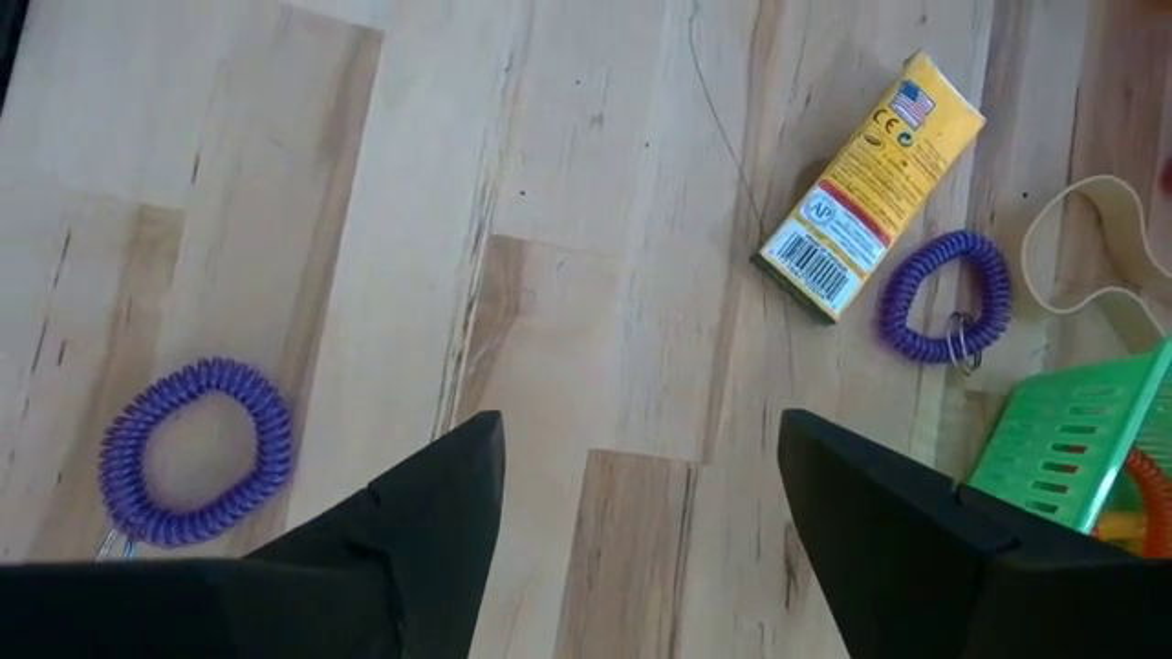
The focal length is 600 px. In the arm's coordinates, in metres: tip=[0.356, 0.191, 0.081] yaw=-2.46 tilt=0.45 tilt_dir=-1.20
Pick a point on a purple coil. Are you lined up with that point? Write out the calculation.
Purple coil: at (149, 522)
Where the gripper would land: (591, 404)
Gap right in the image ≈ -0.125 m
Gap up in the image ≈ -0.032 m
Image right, in the arm's axes = (cos(yaw), sin(yaw)) = (cos(-2.46), sin(-2.46)) = (-0.777, -0.630)
Image up, in the arm's axes = (-sin(yaw), cos(yaw)) = (0.630, -0.777)
Move = gap right * image right + gap up * image up = -0.125 * (-0.777, -0.630) + (-0.032) * (0.630, -0.777) = (0.077, 0.104) m
Target = tip + move = (0.356, 0.191) + (0.077, 0.104) = (0.433, 0.295) m
Distance to move = sqrt(0.077^2 + 0.104^2) = 0.129 m
Lined up (within 0.02 m)? 0.129 >= 0.02, so no
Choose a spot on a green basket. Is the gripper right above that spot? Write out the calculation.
Green basket: at (1088, 410)
Where the gripper would land: (591, 404)
Gap right in the image ≈ 0.158 m
Gap up in the image ≈ -0.002 m
Image right, in the arm's axes = (cos(yaw), sin(yaw)) = (cos(-2.46), sin(-2.46)) = (-0.777, -0.630)
Image up, in the arm's axes = (-sin(yaw), cos(yaw)) = (0.630, -0.777)
Move = gap right * image right + gap up * image up = 0.158 * (-0.777, -0.630) + (-0.002) * (0.630, -0.777) = (-0.124, -0.098) m
Target = tip + move = (0.356, 0.191) + (-0.124, -0.098) = (0.232, 0.093) m
Distance to move = sqrt((-0.124)^2 + (-0.098)^2) = 0.158 m
Lined up (within 0.02 m)? 0.158 >= 0.02, so no
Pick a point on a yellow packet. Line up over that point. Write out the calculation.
Yellow packet: at (819, 255)
Where the gripper would land: (591, 404)
Gap right in the image ≈ 0.077 m
Gap up in the image ≈ 0.050 m
Image right, in the arm's axes = (cos(yaw), sin(yaw)) = (cos(-2.46), sin(-2.46)) = (-0.777, -0.630)
Image up, in the arm's axes = (-sin(yaw), cos(yaw)) = (0.630, -0.777)
Move = gap right * image right + gap up * image up = 0.077 * (-0.777, -0.630) + 0.050 * (0.630, -0.777) = (-0.028, -0.087) m
Target = tip + move = (0.356, 0.191) + (-0.028, -0.087) = (0.328, 0.104) m
Distance to move = sqrt((-0.028)^2 + (-0.087)^2) = 0.091 m
Already lined up (within 0.02 m)? 0.091 >= 0.02, so no
